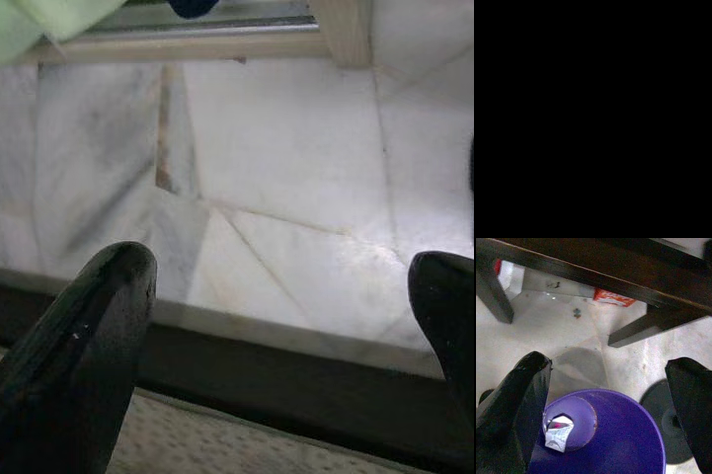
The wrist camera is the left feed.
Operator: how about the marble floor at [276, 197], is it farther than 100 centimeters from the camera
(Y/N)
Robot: N
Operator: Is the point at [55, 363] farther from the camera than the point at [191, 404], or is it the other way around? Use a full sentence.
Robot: For the point at [55, 363] versus the point at [191, 404], the deeper object is the point at [191, 404].
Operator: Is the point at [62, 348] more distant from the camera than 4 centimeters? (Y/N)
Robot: Y
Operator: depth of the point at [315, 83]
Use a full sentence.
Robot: The range from the camera to the point at [315, 83] is 59.7 centimeters.
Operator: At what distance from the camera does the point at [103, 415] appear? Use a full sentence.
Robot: The point at [103, 415] appears at a camera distance of 7.6 centimeters.
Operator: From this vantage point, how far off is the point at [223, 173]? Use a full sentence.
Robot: The distance from the camera to the point at [223, 173] comes out to 67.8 centimeters.
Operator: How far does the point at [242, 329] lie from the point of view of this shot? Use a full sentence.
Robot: In this image, the depth of the point at [242, 329] is roughly 70.8 centimeters.
